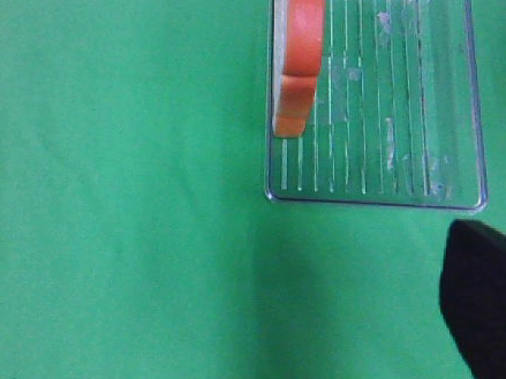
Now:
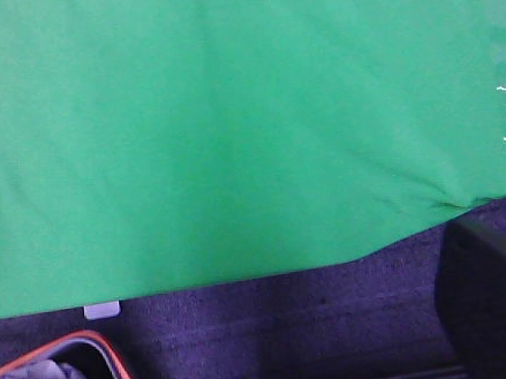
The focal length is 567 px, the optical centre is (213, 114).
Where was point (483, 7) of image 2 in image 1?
out of view
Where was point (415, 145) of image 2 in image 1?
out of view
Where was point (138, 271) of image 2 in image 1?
out of view
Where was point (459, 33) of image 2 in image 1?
out of view
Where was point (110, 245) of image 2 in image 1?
out of view
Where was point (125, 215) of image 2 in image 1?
out of view
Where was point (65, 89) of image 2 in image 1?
[100, 348]
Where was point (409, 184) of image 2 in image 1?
out of view
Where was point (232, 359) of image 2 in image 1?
out of view
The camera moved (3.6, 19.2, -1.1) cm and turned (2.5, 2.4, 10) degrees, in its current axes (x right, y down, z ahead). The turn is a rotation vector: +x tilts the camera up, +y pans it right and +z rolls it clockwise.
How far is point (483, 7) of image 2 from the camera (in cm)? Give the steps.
Match in image 1: out of view, so can't triangulate
Depth ≈ 38.7 cm
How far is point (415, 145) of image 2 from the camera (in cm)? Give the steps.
Match in image 1: out of view, so can't triangulate
Depth ≈ 35.5 cm
